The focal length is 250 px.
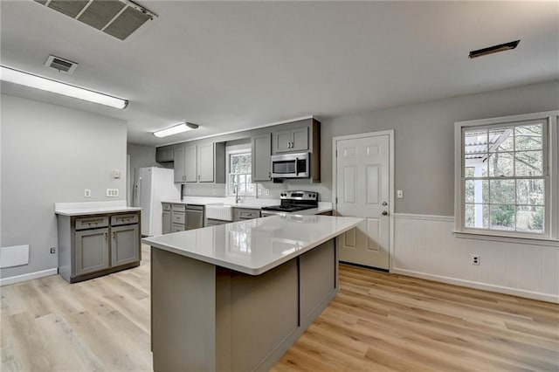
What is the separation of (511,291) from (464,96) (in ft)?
7.76

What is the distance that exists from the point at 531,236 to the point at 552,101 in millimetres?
1480

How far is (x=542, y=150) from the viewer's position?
2711mm

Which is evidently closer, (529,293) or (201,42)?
(201,42)

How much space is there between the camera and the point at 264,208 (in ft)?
13.1

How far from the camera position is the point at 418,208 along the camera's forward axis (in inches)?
133

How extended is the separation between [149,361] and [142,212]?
4660 millimetres

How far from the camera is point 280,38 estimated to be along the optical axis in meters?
1.90

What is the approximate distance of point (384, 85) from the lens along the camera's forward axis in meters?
2.79

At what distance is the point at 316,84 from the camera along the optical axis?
2.77 meters

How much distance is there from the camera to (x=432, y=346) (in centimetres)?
191

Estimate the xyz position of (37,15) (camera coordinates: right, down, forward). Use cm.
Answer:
(-161, -113, 164)

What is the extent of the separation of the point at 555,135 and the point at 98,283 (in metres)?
5.53

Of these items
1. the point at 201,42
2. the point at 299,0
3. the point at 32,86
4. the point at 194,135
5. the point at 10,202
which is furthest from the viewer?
the point at 194,135

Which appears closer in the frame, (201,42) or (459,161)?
(201,42)

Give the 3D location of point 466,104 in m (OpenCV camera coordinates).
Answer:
(2.34, -1.02, 3.08)

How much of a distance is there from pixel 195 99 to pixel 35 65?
149cm

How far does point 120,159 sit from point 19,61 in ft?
6.43

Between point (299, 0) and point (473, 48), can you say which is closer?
point (299, 0)

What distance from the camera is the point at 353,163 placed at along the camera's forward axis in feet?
12.7

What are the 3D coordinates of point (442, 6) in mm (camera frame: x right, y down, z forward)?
(1040, -1146, 1574)

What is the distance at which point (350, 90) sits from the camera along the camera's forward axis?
2.94 m

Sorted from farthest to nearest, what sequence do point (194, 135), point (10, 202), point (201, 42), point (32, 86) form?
point (194, 135)
point (10, 202)
point (32, 86)
point (201, 42)
